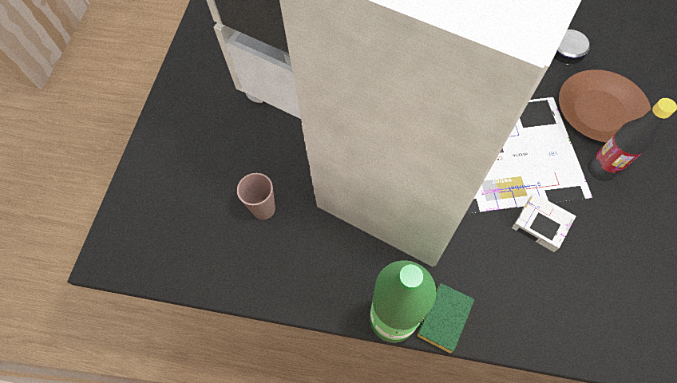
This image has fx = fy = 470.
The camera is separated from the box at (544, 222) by 923 mm.
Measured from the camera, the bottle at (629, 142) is 865 mm away.
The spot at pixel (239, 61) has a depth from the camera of 670 mm.
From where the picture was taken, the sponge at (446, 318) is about 848 mm away.
